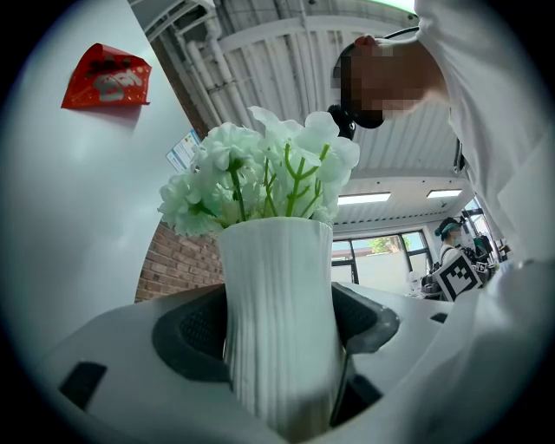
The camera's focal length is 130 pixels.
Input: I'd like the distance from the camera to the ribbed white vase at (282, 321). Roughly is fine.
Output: 7 cm.
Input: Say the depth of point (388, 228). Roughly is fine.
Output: 305 cm.
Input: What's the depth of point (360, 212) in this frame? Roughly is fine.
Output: 292 cm.
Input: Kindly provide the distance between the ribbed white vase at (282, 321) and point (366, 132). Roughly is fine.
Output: 212 cm.
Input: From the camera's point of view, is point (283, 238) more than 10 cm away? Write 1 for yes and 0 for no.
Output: 0
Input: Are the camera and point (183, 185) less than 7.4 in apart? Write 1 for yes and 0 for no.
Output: 1
